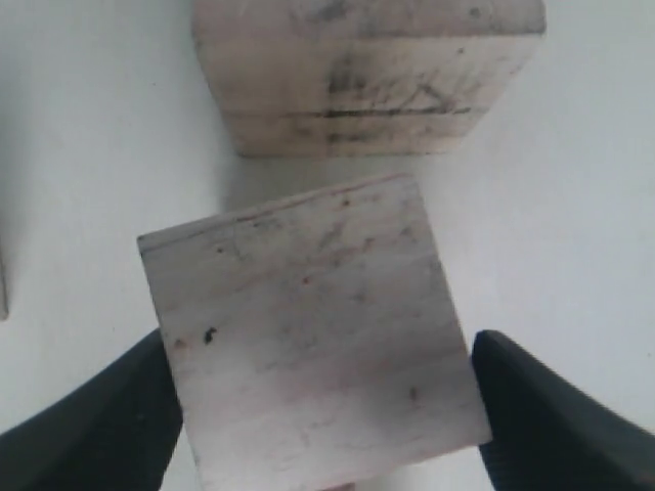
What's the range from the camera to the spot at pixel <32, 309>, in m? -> Around 0.171 m.
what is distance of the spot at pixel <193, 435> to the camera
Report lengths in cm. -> The spot at pixel <193, 435> sits about 9.8 cm away.
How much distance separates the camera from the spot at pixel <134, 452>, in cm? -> Maybe 9.1 cm.
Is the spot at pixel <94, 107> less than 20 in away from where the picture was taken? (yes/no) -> Yes.
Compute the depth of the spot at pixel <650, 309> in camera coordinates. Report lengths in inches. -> I'd say 6.7 in.
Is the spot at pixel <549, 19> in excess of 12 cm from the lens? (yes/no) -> Yes.
